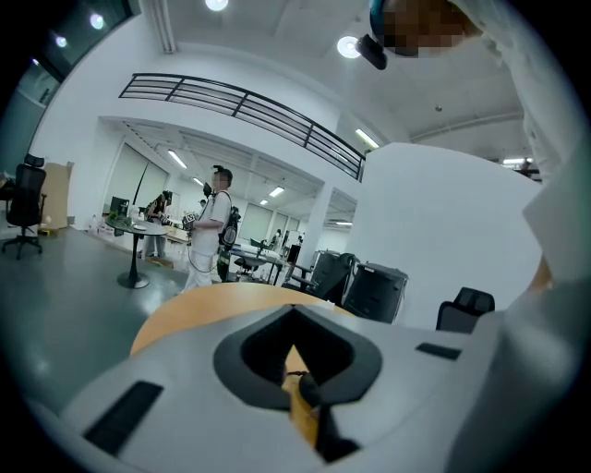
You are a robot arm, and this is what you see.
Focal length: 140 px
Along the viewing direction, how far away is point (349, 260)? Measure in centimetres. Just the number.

142.5

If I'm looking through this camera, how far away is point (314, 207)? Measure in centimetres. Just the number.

267.3

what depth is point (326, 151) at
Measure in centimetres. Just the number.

268.7

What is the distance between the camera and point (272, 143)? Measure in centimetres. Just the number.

206.5

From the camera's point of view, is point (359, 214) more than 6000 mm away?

nope

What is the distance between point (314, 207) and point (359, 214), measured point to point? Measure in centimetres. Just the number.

98.4

